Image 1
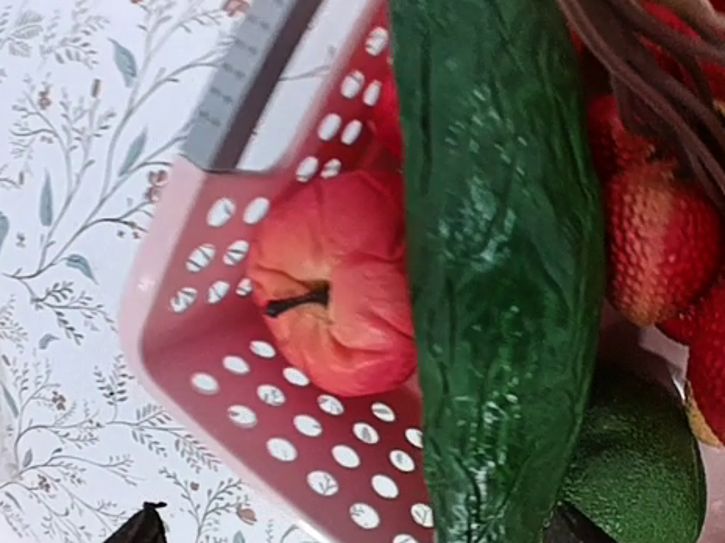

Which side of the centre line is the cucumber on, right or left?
right
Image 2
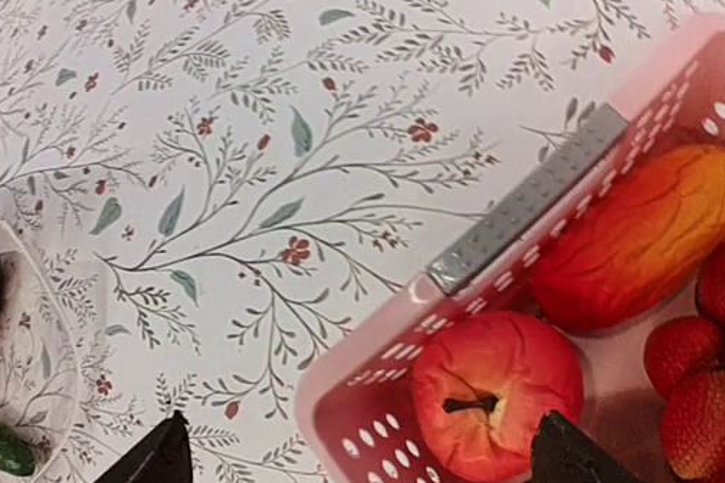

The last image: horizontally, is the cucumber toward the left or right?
left
